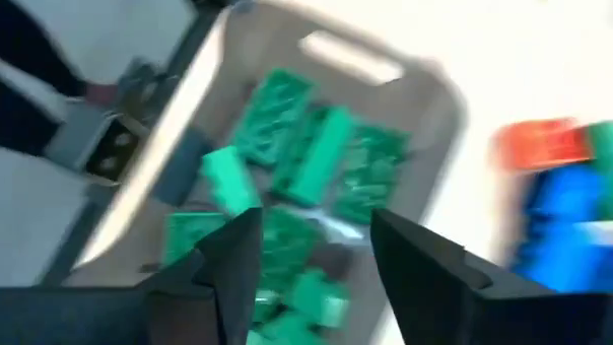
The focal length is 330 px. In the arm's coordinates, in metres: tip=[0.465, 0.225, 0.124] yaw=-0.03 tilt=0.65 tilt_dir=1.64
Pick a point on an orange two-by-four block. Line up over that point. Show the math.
Orange two-by-four block: at (539, 143)
Spot straight below the gripper: (319, 238)
Offset right in the picture ≈ 0.152 m
Offset up in the picture ≈ 0.065 m
Picture right, in the arm's axes = (cos(yaw), sin(yaw)) = (cos(-0.03), sin(-0.03)) = (1.000, -0.030)
Picture up, in the arm's axes = (-sin(yaw), cos(yaw)) = (0.030, 1.000)
Move = offset right * picture right + offset up * picture up = 0.152 * (1.000, -0.030) + 0.065 * (0.030, 1.000) = (0.154, 0.060) m
New position = tip + move = (0.465, 0.225) + (0.154, 0.060) = (0.619, 0.285) m
Length of the move = sqrt(0.154^2 + 0.060^2) = 0.165 m
Already lined up (within 0.02 m)? 0.165 >= 0.02, so no
